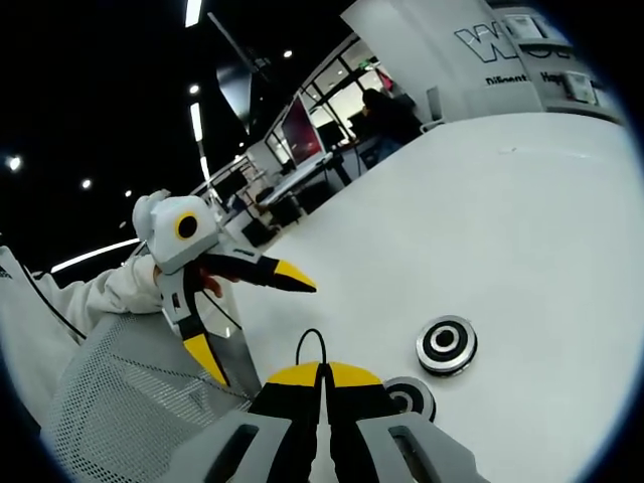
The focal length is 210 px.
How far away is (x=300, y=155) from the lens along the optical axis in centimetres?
76.5

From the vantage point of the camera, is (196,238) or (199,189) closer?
(196,238)

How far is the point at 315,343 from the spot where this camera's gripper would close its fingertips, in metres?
0.09

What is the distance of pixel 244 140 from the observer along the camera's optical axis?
4.04m

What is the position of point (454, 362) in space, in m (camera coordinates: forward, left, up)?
(0.101, -0.079, -0.065)

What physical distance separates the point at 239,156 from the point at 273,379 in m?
5.22

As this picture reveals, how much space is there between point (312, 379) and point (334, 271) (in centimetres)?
21.8

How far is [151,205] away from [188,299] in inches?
4.01

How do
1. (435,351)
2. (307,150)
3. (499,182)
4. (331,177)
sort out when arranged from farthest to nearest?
(331,177)
(307,150)
(499,182)
(435,351)

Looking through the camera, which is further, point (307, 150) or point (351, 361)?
point (307, 150)

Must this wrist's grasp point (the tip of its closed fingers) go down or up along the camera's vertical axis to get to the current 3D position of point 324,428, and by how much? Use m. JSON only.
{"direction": "down", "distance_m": 0.068}

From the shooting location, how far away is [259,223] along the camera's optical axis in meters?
3.36

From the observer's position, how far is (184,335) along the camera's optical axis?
147mm

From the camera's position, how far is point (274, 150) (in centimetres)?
437.7

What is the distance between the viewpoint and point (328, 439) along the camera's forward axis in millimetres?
113

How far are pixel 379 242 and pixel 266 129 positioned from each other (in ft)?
16.28

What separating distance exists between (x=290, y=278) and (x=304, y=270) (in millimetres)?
133

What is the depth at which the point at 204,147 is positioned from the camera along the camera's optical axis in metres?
3.29

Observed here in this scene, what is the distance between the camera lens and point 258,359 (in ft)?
0.75

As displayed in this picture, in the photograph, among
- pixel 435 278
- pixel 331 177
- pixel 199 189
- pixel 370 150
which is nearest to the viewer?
pixel 435 278

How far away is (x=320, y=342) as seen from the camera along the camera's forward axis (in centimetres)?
19.5

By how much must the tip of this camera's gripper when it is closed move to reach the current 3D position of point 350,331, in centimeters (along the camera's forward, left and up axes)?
(6.9, -2.1, -1.0)

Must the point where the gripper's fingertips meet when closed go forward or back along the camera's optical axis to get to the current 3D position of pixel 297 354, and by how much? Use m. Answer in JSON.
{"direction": "forward", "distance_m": 0.075}

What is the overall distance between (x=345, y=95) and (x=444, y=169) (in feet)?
11.17

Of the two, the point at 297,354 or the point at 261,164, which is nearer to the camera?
the point at 297,354

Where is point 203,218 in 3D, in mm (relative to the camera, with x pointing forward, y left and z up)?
(189, 122, 38)

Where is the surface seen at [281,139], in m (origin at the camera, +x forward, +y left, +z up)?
(4.198, 0.967, 2.633)
